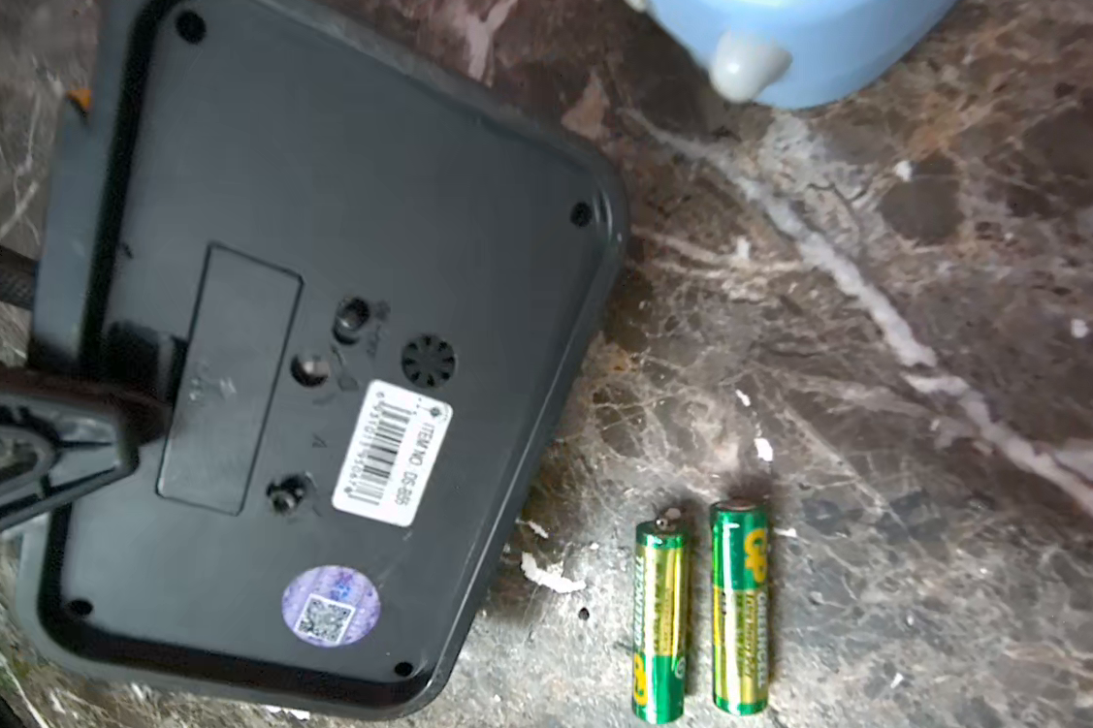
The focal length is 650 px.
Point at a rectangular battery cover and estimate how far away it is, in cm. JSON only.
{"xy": [231, 378], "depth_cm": 14.1}
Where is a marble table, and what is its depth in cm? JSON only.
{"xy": [1073, 438], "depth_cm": 13.4}
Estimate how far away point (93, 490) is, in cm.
12.9
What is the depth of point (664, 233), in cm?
16.6
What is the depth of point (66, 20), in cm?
26.5
